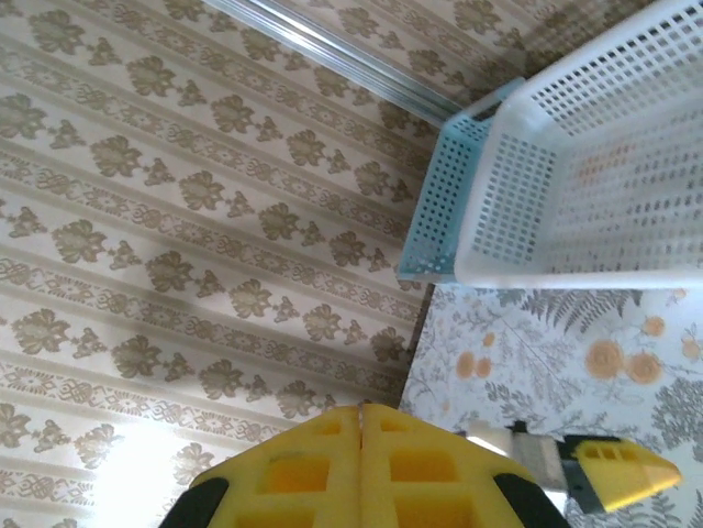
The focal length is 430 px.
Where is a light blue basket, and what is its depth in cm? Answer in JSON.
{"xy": [433, 235], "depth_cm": 74.8}
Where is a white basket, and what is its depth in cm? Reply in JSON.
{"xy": [587, 195], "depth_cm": 50.8}
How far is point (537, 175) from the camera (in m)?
0.56
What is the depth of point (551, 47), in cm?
61.8
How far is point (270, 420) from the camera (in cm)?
73.3
